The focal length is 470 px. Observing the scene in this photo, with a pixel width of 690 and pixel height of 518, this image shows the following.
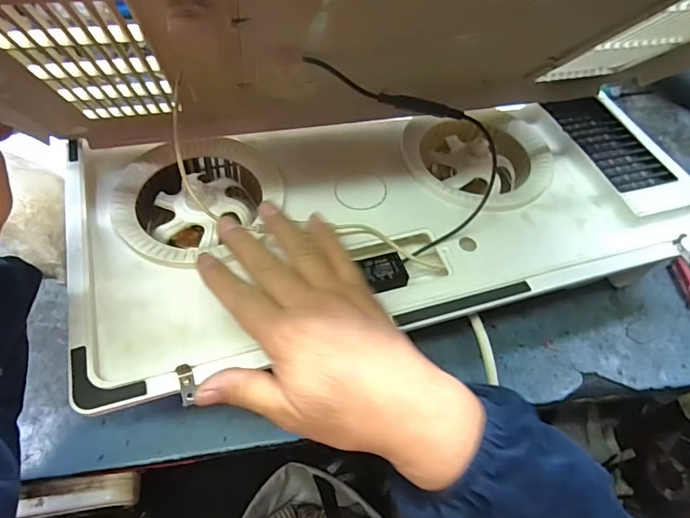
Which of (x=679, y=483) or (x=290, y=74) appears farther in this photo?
(x=679, y=483)

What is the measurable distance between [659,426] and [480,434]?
3.641 ft

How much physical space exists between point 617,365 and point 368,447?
322 mm

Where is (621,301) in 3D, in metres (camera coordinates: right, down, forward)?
(0.299, 0.046, 0.532)

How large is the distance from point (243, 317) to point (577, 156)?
39.4 cm

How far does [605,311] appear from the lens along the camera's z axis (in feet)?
1.711

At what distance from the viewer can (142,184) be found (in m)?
0.443

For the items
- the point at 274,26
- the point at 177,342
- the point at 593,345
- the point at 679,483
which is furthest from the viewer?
the point at 679,483

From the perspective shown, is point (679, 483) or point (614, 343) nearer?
point (614, 343)

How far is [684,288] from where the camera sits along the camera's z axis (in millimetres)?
541

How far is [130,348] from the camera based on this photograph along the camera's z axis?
0.347m

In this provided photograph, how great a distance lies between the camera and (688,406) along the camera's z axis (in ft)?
1.796

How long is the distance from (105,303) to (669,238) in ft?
1.638

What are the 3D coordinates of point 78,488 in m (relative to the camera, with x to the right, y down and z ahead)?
(-0.234, 0.201, 0.403)

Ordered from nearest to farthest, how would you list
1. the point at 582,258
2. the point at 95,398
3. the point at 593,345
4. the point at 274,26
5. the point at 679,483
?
the point at 274,26 → the point at 95,398 → the point at 582,258 → the point at 593,345 → the point at 679,483

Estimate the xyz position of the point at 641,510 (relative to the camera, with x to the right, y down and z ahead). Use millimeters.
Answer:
(696, 592, 1160)

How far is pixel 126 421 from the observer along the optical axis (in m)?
0.412

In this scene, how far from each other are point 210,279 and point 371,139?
0.848 ft

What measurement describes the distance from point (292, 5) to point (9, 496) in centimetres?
33.7

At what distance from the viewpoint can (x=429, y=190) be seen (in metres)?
0.462

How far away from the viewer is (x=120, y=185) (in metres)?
0.430

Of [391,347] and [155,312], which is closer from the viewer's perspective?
[391,347]

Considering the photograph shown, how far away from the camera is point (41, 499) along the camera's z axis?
39.5cm
